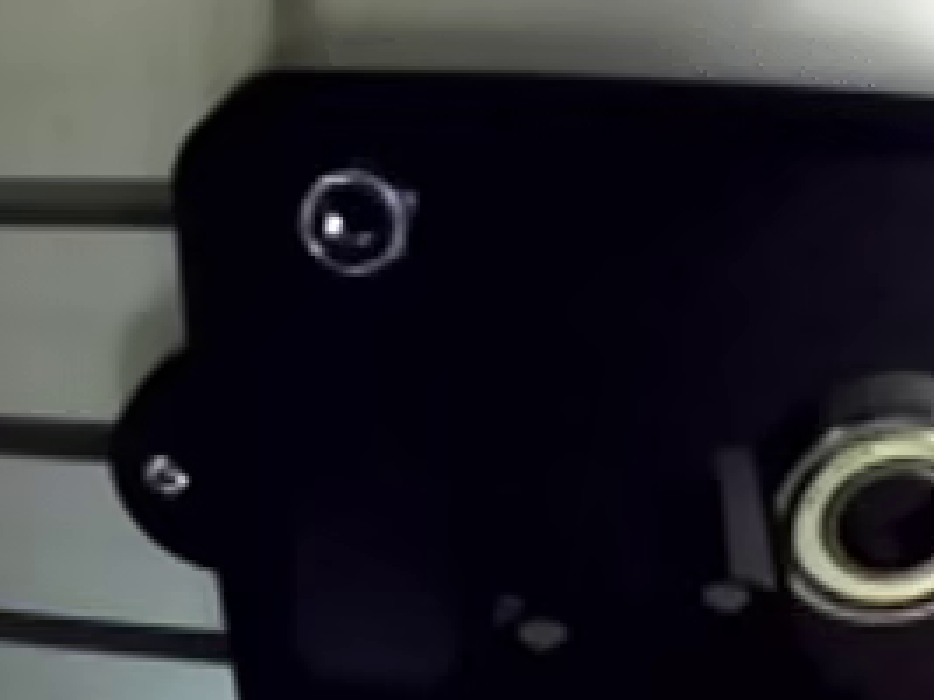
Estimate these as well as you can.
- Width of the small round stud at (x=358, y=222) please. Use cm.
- roughly 1.8 centimeters
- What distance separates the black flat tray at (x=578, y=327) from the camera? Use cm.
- I'd say 22.5 centimeters.
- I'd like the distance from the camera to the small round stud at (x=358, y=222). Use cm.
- 21.3 centimeters.
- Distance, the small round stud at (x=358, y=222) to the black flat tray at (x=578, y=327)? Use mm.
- Approximately 41 millimeters.
